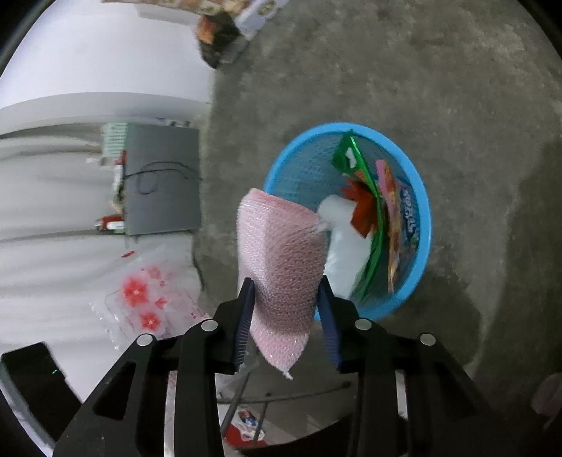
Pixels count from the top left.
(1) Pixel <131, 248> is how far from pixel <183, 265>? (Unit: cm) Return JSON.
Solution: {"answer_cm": 31.9}
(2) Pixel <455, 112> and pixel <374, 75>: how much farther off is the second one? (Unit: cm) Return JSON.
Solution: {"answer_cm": 11.0}
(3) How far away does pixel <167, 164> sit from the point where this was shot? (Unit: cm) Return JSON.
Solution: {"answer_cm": 94.5}
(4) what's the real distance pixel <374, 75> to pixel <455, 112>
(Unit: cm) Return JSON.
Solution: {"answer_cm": 20.6}
